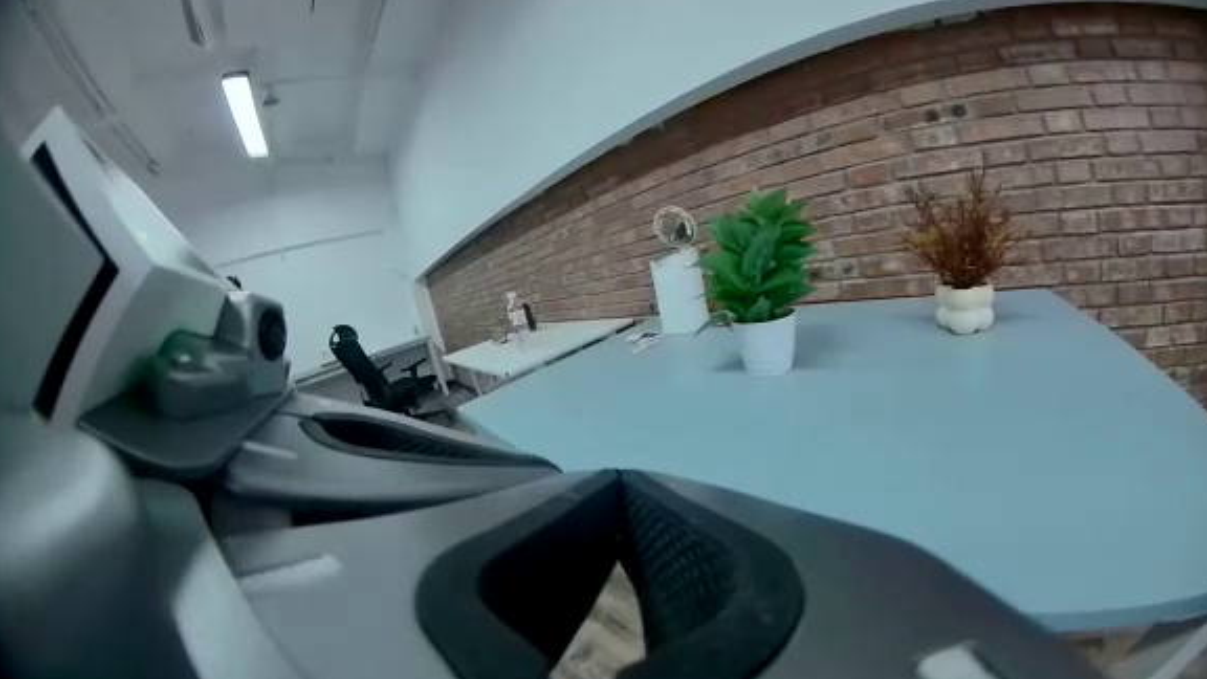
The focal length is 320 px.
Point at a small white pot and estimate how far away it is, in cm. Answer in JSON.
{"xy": [767, 344], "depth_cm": 45.1}
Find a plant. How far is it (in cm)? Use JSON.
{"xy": [757, 277], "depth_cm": 42.7}
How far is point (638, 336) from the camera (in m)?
0.932
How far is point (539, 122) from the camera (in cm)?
117.2
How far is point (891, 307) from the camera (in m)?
0.604
